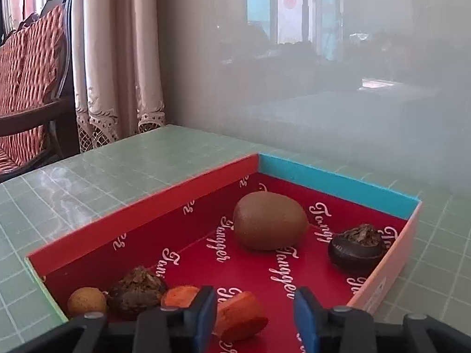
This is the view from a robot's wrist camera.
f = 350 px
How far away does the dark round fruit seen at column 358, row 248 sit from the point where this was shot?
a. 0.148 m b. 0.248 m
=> b.
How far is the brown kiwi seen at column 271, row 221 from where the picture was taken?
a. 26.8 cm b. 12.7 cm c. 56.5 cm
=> a.
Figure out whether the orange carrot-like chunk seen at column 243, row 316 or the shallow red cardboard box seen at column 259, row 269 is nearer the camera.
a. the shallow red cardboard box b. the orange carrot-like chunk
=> b.
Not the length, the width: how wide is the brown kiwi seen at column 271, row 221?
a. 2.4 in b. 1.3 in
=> a.
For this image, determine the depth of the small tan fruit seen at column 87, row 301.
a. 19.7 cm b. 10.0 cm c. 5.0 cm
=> a.
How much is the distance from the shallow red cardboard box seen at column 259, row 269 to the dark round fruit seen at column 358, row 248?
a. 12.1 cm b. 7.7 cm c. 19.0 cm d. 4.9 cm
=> b.
